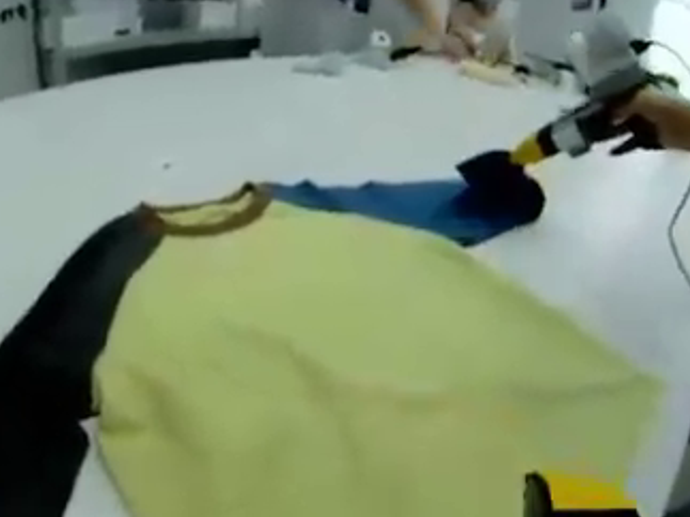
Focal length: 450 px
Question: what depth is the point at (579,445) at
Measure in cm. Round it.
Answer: 25

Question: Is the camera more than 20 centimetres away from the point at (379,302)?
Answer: Yes.

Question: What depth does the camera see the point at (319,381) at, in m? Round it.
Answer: 0.27

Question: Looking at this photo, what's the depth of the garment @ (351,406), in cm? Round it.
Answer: 26

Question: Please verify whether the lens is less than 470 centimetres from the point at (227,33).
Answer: Yes.

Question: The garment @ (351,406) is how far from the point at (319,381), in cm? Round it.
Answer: 3

